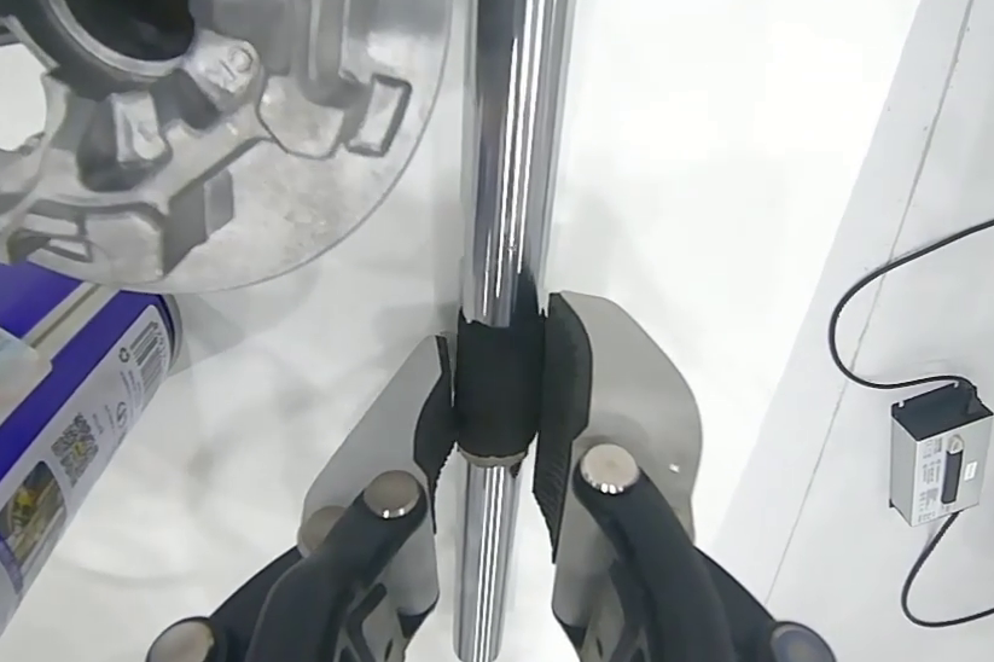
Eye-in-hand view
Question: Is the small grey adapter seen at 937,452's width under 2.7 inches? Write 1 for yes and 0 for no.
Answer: 0

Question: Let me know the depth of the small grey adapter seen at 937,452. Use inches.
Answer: 33.9

